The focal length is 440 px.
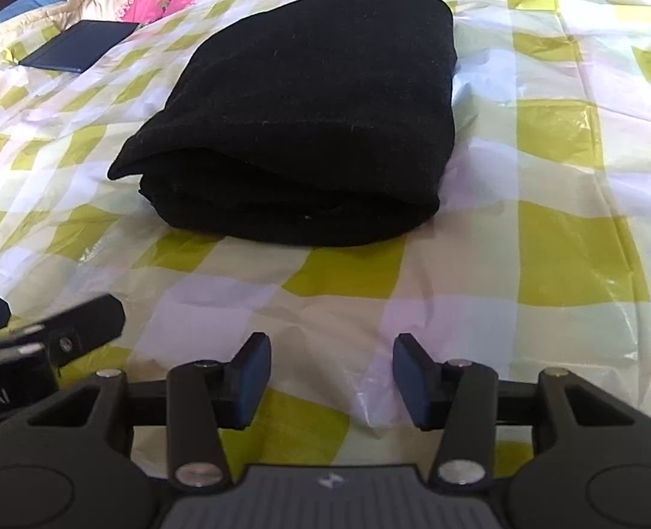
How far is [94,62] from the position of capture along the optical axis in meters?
0.647

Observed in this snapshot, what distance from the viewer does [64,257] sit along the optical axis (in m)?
0.291

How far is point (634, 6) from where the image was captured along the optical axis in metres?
0.329

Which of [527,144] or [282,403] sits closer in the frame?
[282,403]

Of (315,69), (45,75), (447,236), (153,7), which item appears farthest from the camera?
(153,7)

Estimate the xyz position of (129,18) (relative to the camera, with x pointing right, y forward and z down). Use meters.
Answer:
(-0.432, 0.797, -0.529)

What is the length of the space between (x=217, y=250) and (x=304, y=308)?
73 mm

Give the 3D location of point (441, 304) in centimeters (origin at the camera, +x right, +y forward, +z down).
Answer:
(4.7, 17.7, 1.7)

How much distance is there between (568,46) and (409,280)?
0.898 ft

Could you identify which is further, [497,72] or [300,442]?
[497,72]

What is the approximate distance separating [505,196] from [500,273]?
50 mm

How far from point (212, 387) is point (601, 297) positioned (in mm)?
155

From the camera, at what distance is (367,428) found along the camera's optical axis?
0.498ft

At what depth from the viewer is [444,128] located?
22.6 cm

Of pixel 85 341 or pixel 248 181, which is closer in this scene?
pixel 85 341

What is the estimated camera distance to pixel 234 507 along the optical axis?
0.052 m

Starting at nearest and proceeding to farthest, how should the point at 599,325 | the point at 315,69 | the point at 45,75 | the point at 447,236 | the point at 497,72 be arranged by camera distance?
the point at 599,325 → the point at 447,236 → the point at 315,69 → the point at 497,72 → the point at 45,75

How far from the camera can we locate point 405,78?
0.759 ft

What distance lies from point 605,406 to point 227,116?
216mm

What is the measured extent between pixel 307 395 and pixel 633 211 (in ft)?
0.582

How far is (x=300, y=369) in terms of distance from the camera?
174 mm

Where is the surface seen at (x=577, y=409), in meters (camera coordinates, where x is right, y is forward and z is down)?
(0.051, 0.077, 0.030)

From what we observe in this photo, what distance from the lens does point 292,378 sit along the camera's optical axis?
0.173 m
